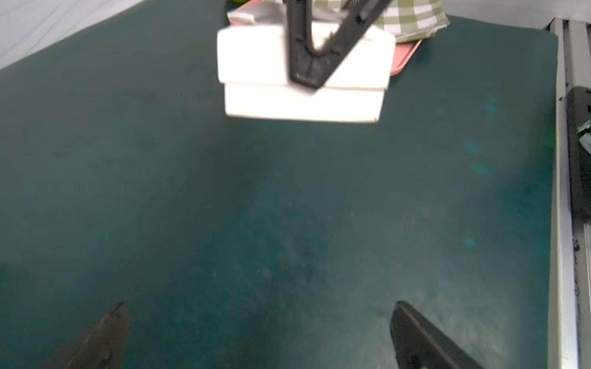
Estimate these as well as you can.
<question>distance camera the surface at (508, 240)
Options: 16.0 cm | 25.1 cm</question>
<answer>25.1 cm</answer>
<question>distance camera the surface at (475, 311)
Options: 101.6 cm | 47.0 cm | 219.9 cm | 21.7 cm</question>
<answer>21.7 cm</answer>
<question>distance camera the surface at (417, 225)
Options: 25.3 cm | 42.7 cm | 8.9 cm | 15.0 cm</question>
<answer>25.3 cm</answer>
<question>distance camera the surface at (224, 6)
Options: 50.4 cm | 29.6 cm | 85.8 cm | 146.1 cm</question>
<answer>50.4 cm</answer>
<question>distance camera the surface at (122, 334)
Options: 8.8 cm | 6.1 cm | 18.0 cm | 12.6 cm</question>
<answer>8.8 cm</answer>
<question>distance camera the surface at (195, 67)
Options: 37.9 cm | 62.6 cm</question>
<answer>37.9 cm</answer>
